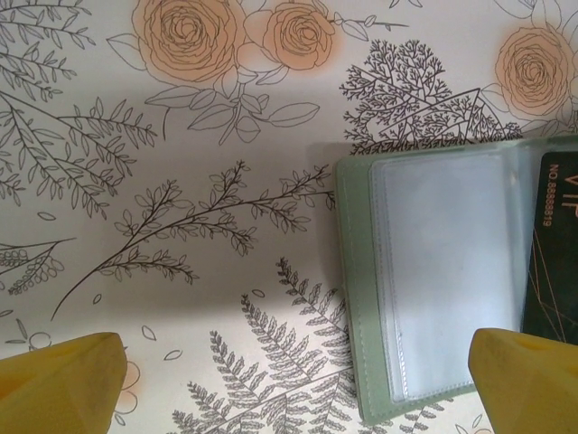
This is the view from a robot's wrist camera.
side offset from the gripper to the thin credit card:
106 millimeters to the right
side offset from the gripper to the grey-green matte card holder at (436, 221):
59 millimeters to the right
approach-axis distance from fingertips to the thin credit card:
44 millimeters
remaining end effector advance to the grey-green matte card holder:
63 millimeters
